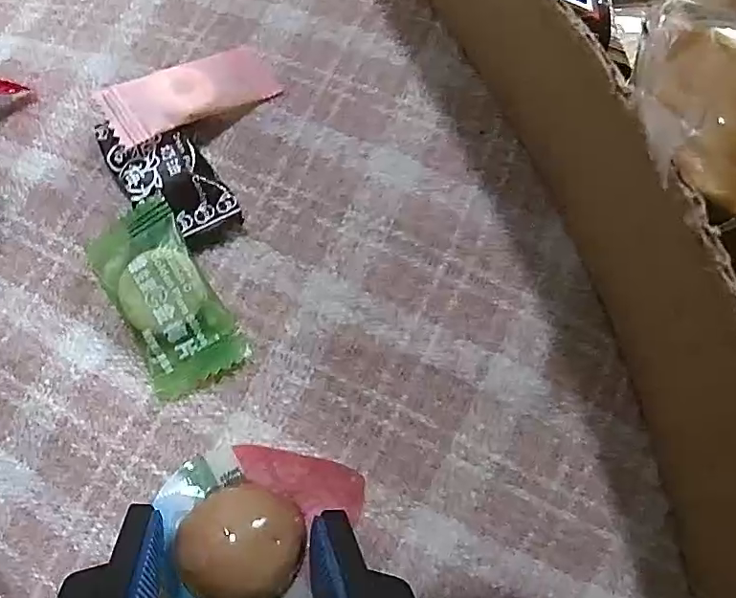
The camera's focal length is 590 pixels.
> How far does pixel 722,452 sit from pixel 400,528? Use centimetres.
7.2 cm
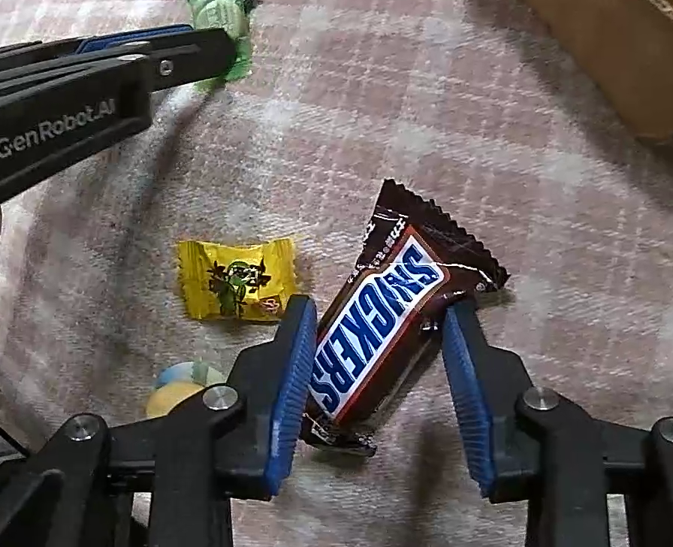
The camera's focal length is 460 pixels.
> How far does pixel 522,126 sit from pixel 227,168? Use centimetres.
10.1 cm
